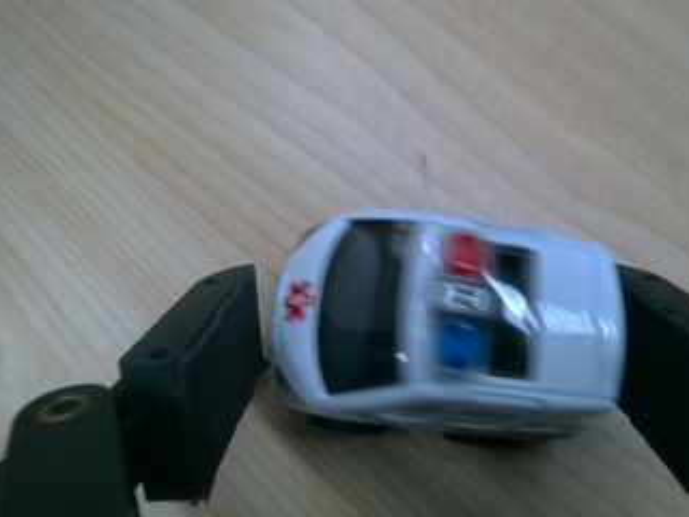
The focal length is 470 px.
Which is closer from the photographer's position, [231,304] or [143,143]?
[231,304]

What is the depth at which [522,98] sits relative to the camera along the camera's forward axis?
0.127m

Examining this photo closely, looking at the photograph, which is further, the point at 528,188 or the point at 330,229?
the point at 528,188

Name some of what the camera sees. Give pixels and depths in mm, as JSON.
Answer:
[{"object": "toy car", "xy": [442, 313], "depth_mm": 81}]

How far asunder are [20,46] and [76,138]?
3.2 centimetres

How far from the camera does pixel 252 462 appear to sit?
0.101 metres

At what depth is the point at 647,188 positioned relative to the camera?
12.0 centimetres

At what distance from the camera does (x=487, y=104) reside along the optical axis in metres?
0.127

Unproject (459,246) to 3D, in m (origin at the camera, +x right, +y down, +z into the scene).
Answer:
(0.018, -0.002, 0.073)

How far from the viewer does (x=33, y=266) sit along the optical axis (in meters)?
0.113

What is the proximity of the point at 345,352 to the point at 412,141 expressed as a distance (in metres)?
0.071

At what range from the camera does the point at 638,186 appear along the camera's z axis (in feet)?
0.394

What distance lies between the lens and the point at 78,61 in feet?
0.421

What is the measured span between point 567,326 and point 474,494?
45 millimetres

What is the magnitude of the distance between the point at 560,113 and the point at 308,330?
99 mm

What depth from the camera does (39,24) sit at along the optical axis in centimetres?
13.1

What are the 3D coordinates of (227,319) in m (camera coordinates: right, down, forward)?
(-0.018, 0.010, 0.076)
